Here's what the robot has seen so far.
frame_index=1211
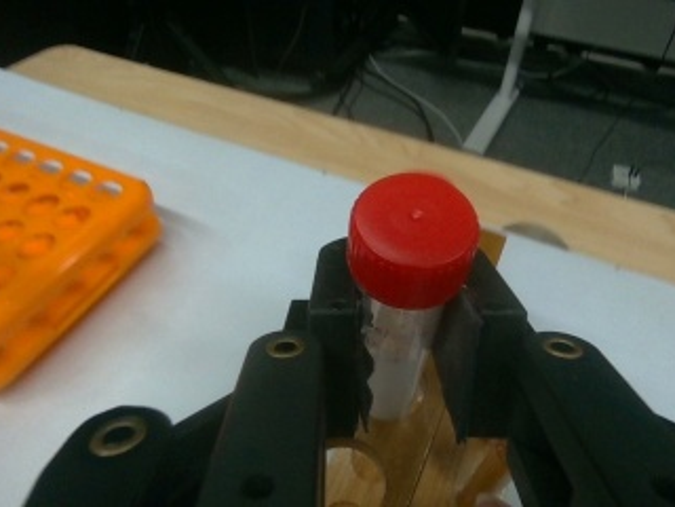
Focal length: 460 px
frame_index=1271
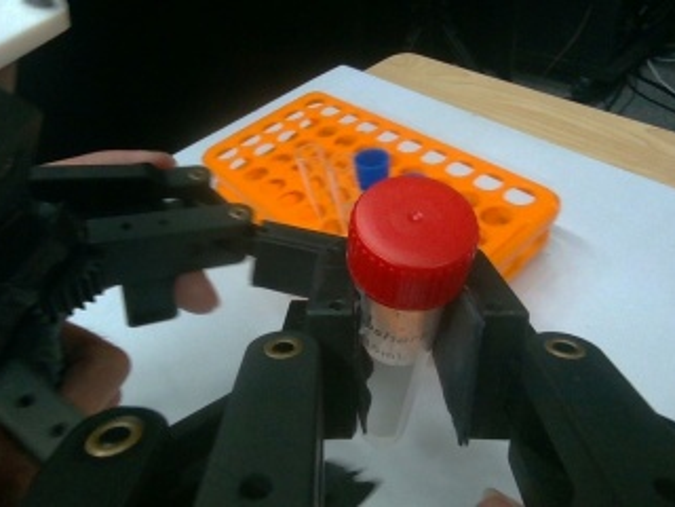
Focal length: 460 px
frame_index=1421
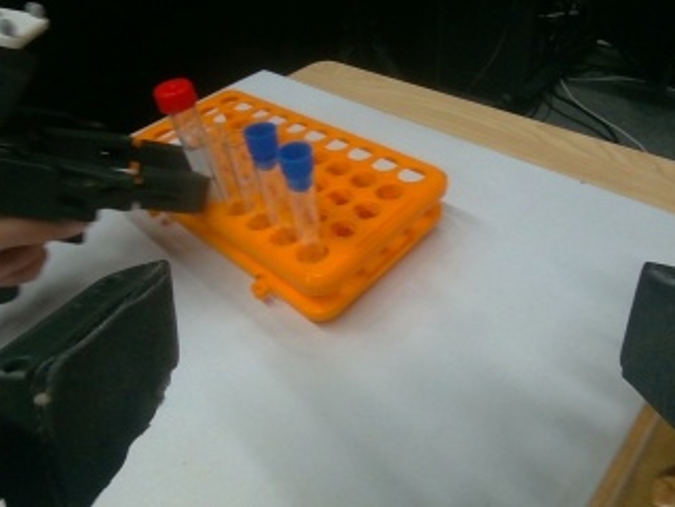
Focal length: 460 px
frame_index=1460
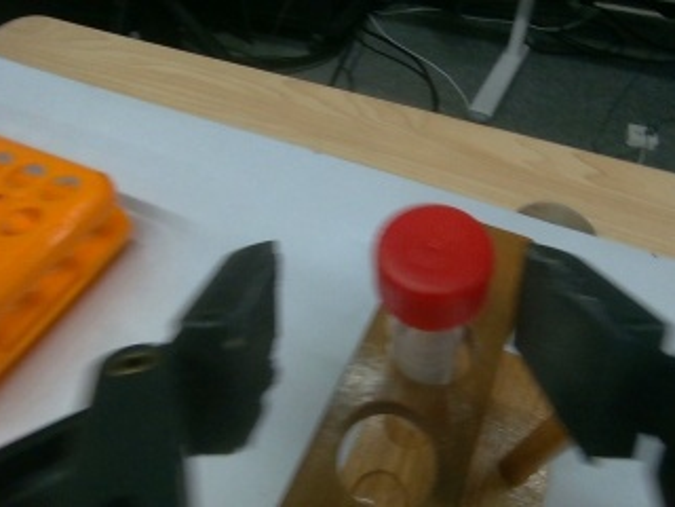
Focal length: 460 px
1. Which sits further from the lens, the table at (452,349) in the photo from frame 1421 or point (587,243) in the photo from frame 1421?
Point (587,243) in the photo from frame 1421.
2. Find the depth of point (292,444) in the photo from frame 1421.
22.8 centimeters.
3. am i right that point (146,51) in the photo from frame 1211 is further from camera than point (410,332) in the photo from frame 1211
Yes.
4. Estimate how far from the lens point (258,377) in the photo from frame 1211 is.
6.4 centimeters.
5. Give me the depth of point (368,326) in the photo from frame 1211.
8.5 centimeters.
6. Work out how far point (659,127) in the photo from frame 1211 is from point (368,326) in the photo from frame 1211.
178.9 centimeters.
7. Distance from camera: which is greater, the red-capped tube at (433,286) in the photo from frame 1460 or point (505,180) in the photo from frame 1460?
Point (505,180) in the photo from frame 1460.
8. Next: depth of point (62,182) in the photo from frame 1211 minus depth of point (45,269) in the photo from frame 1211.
4.7 centimeters.
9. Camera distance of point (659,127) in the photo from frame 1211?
146.6 centimeters.
